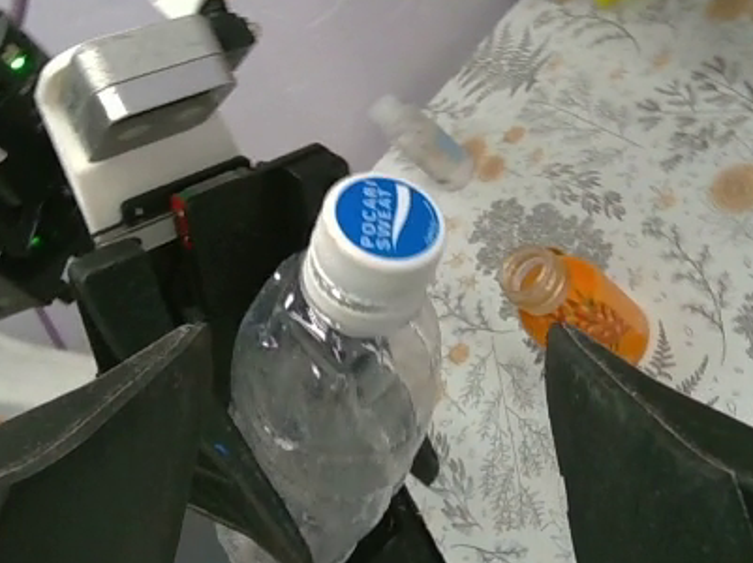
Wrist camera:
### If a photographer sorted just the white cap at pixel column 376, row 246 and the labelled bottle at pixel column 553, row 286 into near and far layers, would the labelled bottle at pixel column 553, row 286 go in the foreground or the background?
The background.

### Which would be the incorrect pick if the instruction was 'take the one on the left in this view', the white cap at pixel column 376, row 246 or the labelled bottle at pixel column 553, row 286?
The labelled bottle.

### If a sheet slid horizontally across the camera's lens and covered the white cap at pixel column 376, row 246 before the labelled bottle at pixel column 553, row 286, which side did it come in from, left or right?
Left.

